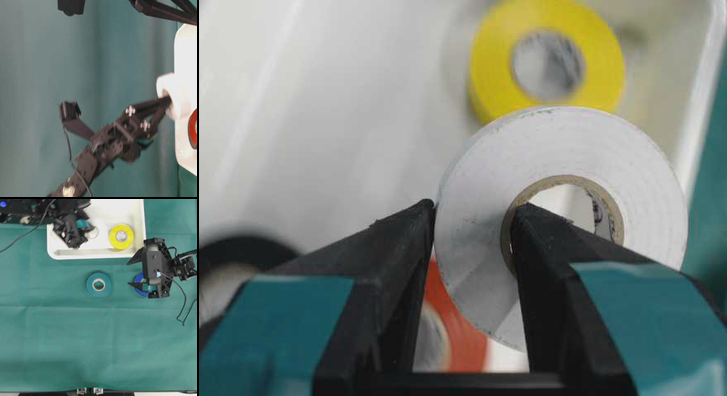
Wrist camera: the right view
Could you estimate how far the spot at pixel (x=453, y=136) is from the camera? A rough figure will do.
26 cm
Give me the range from the camera to the black tape located at (x=232, y=255). A rough figure will do.
23 cm
Find the distance between the spot at pixel (x=548, y=174) and the camera. A rough figure will do.
13 cm
please estimate depth for the spot at pixel (x=507, y=222)
A rough figure will do.
14 cm
Give me the range from the camera to the spot at pixel (x=342, y=110). A rough figure will do.
26 cm
I want to know how far the spot at pixel (x=660, y=371) is from the camera. A rough figure will do.
6 cm
